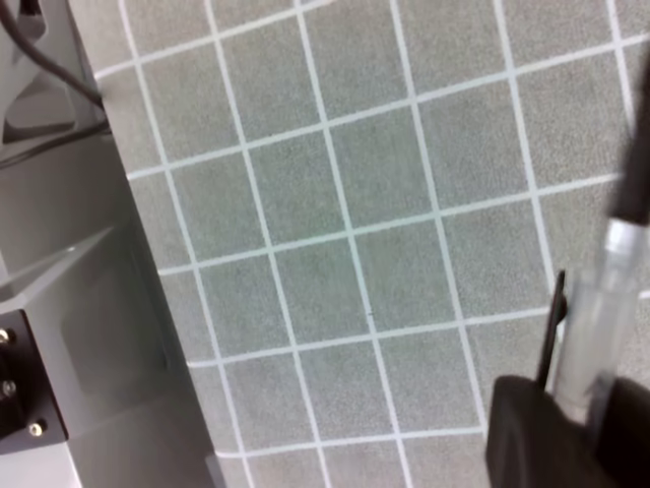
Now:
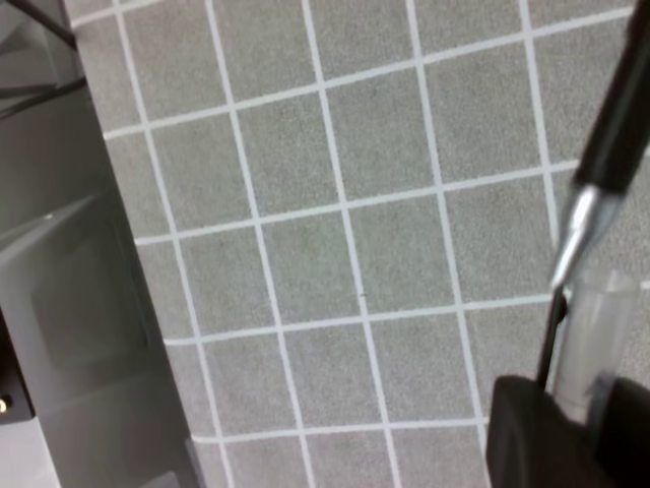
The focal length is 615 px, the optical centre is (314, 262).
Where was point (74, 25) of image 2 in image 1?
[97, 77]
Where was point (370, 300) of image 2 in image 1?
[377, 319]
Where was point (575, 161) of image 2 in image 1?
[560, 185]
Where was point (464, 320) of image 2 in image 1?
[466, 335]
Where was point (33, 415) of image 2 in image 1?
[66, 437]
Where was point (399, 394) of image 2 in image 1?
[408, 406]
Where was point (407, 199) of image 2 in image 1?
[408, 225]
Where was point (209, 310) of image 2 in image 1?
[229, 333]
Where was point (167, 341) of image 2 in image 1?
[190, 363]
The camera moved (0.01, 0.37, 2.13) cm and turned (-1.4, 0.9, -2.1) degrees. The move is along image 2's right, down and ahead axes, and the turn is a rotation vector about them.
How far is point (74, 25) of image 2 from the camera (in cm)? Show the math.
In image 1: (97, 77)
Lens distortion: small
Without the rotation = (97, 77) rotated by (1.4, -0.9, 2.1) degrees = (92, 51)
Shift in y = 51 - 25 = 26 px
Pixels from centre = 51 - 262 = -211 px
Depth = (focal length · move down - pixels from centre · move ahead) / shift = (615 · 0.37 - (-211) · 2.13) / 26 = (227.55 - (-449.43)) / 26 = 676.98 / 26 = 26.0 cm
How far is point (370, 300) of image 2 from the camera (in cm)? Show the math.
In image 1: (377, 319)
Lens distortion: small
Without the rotation = (377, 319) rotated by (1.4, -0.9, 2.1) degrees = (365, 306)
Shift in y = 306 - 300 = 6 px, too small to triangulate
Depth by eye ≈ 25.8 cm
